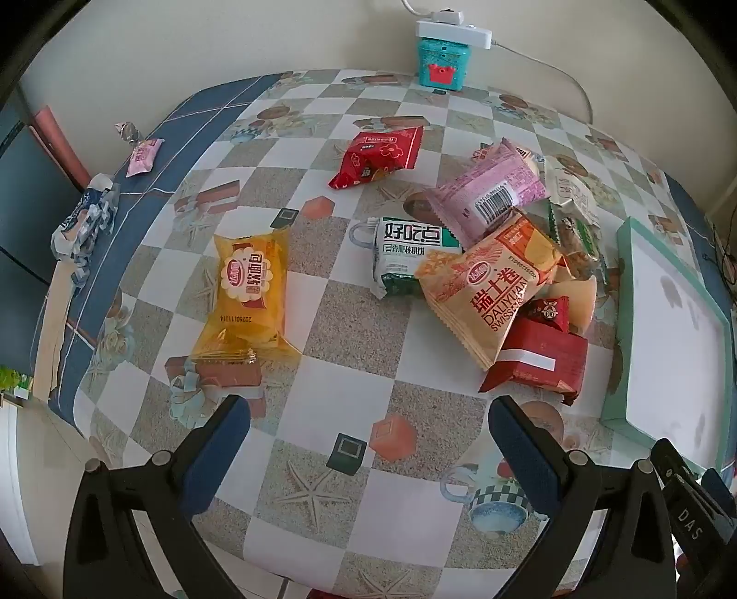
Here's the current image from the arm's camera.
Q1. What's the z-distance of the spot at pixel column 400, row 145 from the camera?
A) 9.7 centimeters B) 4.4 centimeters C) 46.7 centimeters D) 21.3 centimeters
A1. D

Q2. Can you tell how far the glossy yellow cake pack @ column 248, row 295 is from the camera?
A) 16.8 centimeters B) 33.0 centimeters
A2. A

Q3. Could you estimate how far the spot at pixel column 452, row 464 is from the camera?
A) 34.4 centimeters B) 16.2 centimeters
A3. B

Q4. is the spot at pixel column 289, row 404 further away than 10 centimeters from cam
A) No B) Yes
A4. B

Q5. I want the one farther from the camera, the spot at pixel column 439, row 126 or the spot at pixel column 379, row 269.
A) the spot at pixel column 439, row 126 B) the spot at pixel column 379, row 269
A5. A

